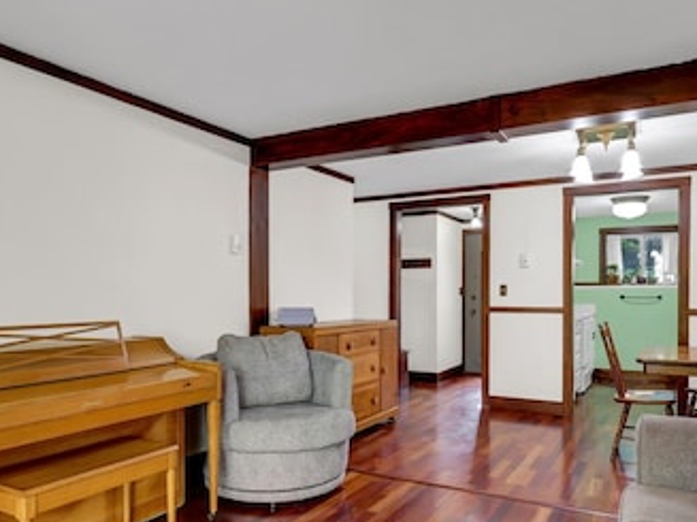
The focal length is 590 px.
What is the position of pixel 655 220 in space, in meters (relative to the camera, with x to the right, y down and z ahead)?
(4.03, -0.50, 7.90)

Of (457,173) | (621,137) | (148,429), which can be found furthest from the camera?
(457,173)

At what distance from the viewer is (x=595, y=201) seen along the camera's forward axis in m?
6.91

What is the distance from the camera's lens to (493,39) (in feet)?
8.65

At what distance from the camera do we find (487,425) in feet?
16.0

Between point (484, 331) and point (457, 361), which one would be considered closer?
point (484, 331)

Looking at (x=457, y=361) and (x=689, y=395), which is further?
(x=457, y=361)

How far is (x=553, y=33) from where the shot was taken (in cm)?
258

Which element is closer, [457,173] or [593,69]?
[593,69]

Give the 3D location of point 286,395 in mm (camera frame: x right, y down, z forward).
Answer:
(-369, 809, 3447)

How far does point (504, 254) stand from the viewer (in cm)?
574

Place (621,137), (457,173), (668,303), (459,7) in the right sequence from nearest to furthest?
(459,7) → (621,137) → (457,173) → (668,303)

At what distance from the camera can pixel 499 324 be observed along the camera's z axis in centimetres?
570

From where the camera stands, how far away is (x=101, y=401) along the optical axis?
2.23 metres

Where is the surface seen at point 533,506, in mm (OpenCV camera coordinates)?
(965, 1283, 2985)

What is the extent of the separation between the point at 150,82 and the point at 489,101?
181 cm

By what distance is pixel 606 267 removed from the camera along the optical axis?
7969mm

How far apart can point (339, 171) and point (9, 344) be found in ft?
11.0

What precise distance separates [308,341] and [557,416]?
8.61ft

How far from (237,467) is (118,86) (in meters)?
2.08

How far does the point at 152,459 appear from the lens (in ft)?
7.67

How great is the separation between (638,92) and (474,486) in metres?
2.24

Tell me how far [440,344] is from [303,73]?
4.70 metres
